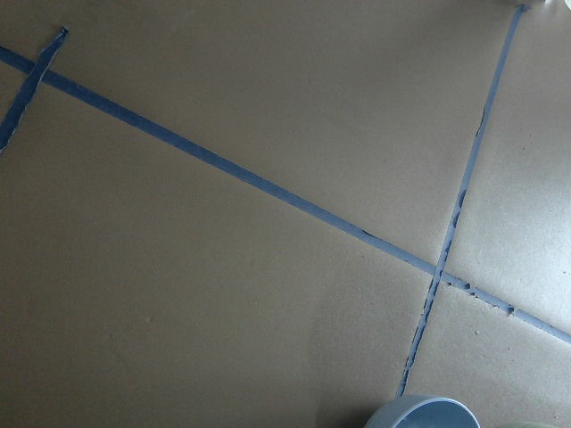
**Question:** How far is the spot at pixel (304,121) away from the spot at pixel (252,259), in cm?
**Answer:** 13.3 centimetres

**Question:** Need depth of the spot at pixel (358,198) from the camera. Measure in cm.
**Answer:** 40.0 centimetres

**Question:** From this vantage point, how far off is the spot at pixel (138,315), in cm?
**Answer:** 31.7 centimetres

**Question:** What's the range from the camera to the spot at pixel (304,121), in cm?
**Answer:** 37.7 centimetres

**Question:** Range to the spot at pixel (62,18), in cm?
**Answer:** 29.8 centimetres

